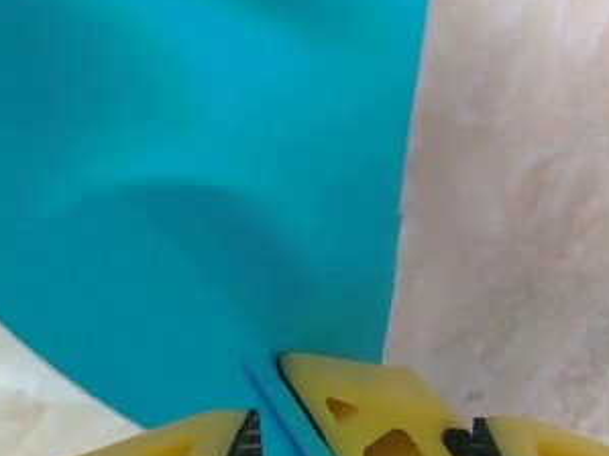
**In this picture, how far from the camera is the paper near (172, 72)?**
About 11.5 centimeters.

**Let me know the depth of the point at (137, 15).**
About 10.5 centimeters.

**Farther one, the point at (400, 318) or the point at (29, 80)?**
The point at (400, 318).

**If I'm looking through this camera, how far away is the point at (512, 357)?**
About 30.1 centimeters.

